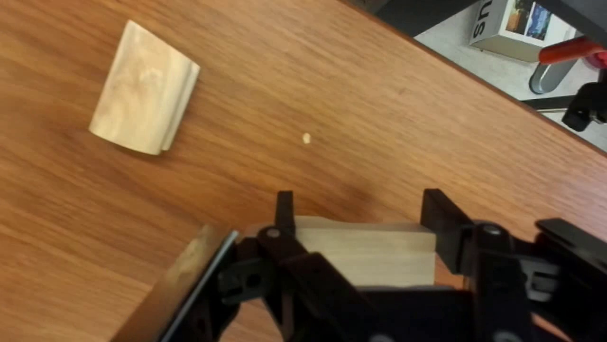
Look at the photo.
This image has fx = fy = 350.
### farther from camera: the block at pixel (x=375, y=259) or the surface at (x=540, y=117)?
the surface at (x=540, y=117)

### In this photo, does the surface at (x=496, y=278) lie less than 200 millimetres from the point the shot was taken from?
yes

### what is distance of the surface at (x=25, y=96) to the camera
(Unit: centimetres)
approximately 17.4 centimetres

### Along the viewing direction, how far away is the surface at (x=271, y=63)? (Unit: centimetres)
approximately 18.6 centimetres

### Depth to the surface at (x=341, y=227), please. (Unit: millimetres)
approximately 151 millimetres

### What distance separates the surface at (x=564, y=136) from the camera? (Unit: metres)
approximately 0.212 metres

